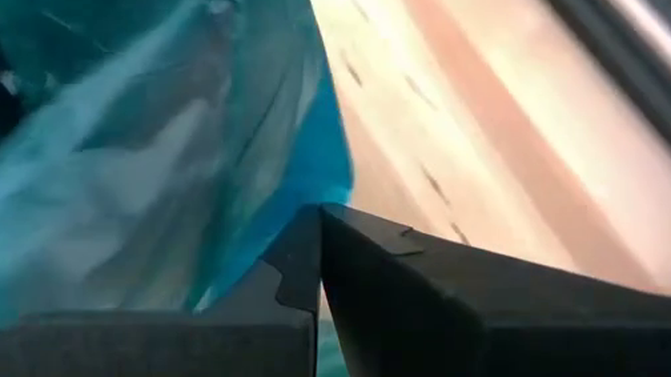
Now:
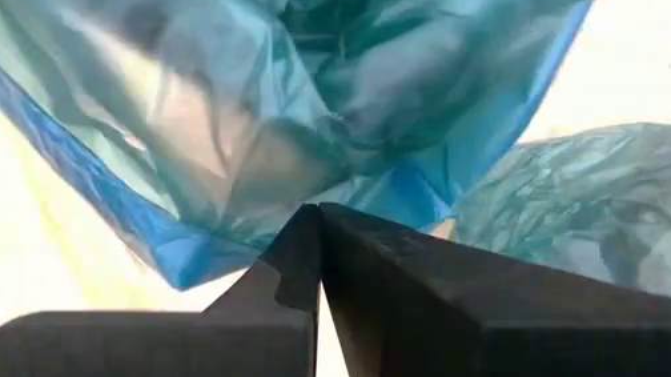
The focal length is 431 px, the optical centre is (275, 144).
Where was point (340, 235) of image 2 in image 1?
on the gripper
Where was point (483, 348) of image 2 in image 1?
on the gripper
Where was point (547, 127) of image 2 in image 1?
hidden
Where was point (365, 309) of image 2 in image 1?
on the gripper
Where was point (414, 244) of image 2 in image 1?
on the gripper
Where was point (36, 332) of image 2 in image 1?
on the gripper
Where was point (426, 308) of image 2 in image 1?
on the gripper
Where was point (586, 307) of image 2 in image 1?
on the gripper
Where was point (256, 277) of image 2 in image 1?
on the gripper
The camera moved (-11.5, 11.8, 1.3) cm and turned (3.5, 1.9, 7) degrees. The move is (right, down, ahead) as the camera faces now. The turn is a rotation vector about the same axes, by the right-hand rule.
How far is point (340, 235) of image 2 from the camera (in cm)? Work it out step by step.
Match in image 1: it moves with the camera, so can't triangulate
Depth by eye ≈ 8.3 cm
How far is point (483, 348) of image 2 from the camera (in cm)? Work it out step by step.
Match in image 1: it moves with the camera, so can't triangulate
Depth by eye ≈ 3.9 cm
